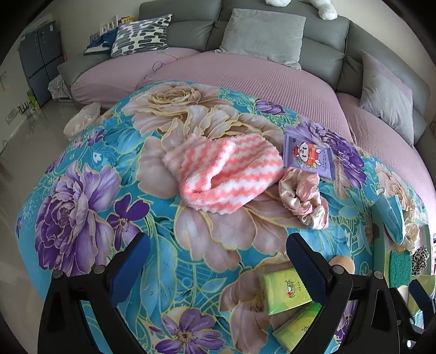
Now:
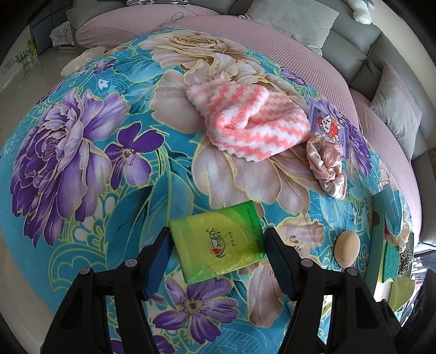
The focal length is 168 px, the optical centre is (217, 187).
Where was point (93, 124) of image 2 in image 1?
[95, 197]
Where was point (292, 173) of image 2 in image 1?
[268, 215]
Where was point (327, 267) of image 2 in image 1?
hidden
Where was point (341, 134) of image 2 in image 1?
[321, 157]
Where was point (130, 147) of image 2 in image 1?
[125, 216]
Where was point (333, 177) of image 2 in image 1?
[310, 211]
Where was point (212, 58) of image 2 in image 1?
[186, 114]
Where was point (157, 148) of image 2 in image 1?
[145, 216]
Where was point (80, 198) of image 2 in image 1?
[93, 257]
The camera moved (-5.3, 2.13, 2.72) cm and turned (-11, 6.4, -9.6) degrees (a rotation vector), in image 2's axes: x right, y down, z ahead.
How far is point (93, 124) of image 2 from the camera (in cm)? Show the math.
Same point in image 1: (95, 197)
Lens distortion: too large to triangulate
Depth by eye ≈ 15.1 cm
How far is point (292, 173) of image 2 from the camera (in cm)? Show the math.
Same point in image 1: (268, 215)
Lens distortion: too large to triangulate
Depth by eye ≈ 18.7 cm
